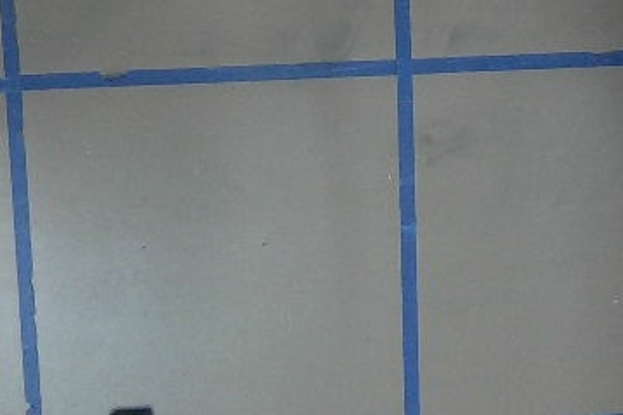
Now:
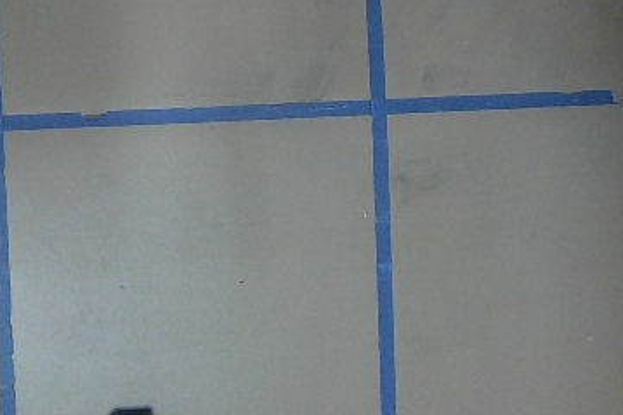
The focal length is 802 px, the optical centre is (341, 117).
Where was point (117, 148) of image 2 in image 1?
[137, 108]
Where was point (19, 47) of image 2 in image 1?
[37, 5]
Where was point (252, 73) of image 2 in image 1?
[275, 32]
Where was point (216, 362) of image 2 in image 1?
[238, 322]
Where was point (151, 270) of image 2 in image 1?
[173, 231]
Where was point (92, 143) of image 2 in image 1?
[112, 103]
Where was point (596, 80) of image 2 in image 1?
out of view
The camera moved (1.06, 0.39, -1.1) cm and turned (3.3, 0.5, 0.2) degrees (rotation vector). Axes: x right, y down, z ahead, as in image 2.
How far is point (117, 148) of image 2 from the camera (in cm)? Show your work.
Match in image 1: (137, 108)
Lens distortion: small
With the camera's turn undone = (137, 108) rotated by (-3.3, -0.5, -0.2) degrees = (129, 155)
Shift in x = 129 - 117 = 12 px
Pixels from centre = 129 - 341 = -212 px
Depth = (focal length * move right - pixels from centre * move ahead) / shift = (802 * 1.06 - (-212) * (-1.1)) / 12 = (850.12 - 233.2) / 12 = 616.92 / 12 = 51.4 cm
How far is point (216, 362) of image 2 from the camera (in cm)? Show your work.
Match in image 1: (238, 322)
Lens distortion: small
With the camera's turn undone = (238, 322) rotated by (-3.3, -0.5, -0.2) degrees = (230, 373)
Shift in x = 230 - 216 = 14 px
Pixels from centre = 230 - 341 = -111 px
Depth = (focal length * move right - pixels from centre * move ahead) / shift = (802 * 1.06 - (-111) * (-1.1)) / 14 = (850.12 - 122.1) / 14 = 728.02 / 14 = 52.0 cm
